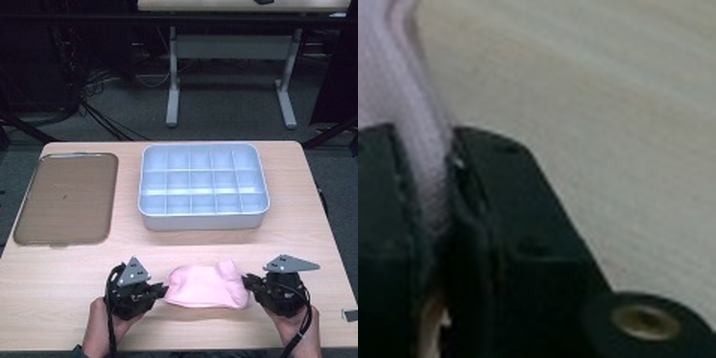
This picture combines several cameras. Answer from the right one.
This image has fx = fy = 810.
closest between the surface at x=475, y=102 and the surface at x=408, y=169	surface at x=408, y=169
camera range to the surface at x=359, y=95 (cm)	10.1
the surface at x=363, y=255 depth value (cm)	7.3
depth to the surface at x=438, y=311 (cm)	9.4
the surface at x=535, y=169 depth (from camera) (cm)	9.1
